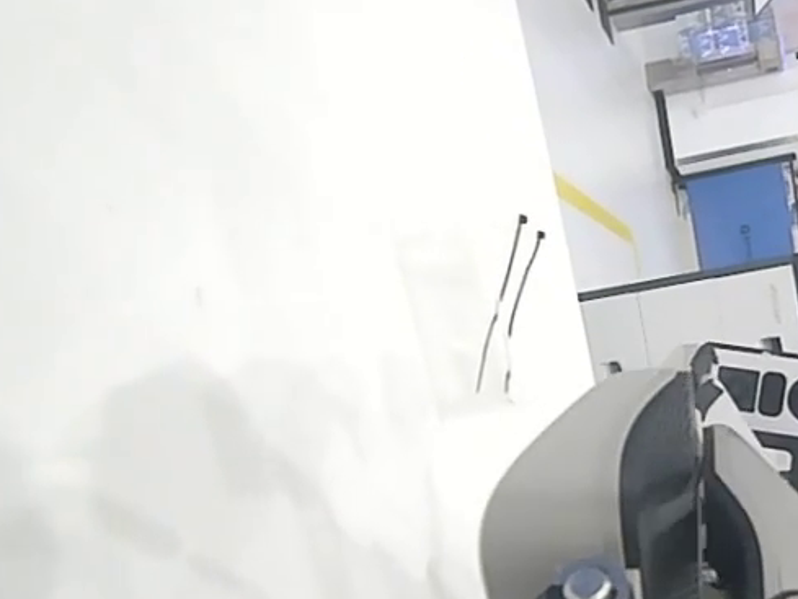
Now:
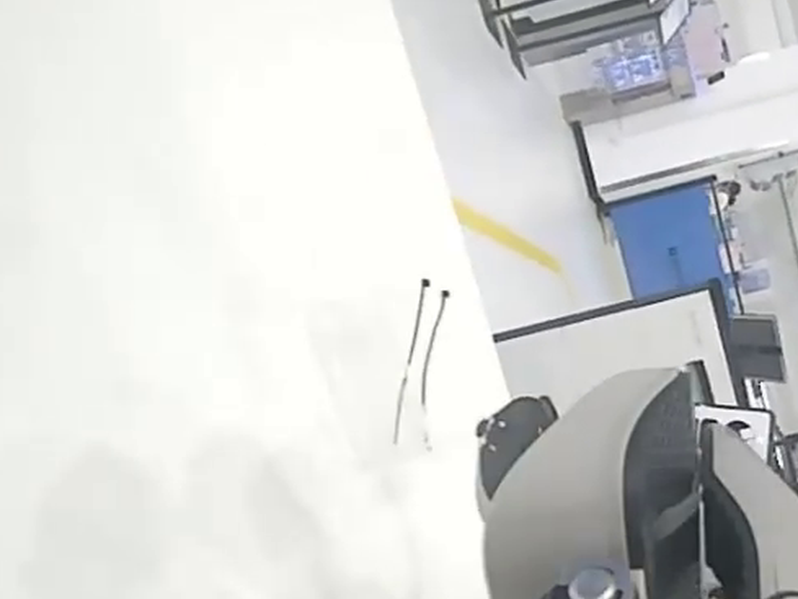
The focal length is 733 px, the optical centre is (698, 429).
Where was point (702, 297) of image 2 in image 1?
[784, 272]
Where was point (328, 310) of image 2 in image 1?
[423, 244]
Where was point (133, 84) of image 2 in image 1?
out of view
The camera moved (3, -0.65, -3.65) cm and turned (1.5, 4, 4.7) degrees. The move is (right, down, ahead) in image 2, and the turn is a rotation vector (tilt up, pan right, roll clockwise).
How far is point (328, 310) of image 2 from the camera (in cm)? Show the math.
Same point in image 1: (423, 244)
Lens distortion: small
Without the rotation = (423, 244) rotated by (-1.5, -4, -4.7) degrees = (351, 285)
Disparity in y = 285 − 310 = -25 px
Pixels from centre = 285 − 429 = -144 px
Depth = (focal length × move down − pixels from centre × move ahead) / disparity = (733 × (-0.65) − (-144) × (-3.65)) / (-25) = (-476.45 − 525.6) / (-25) = -1002.05 / (-25) = 40.1 cm
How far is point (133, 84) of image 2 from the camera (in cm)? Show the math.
Same point in image 1: out of view, so can't triangulate
Depth ≈ 29.9 cm
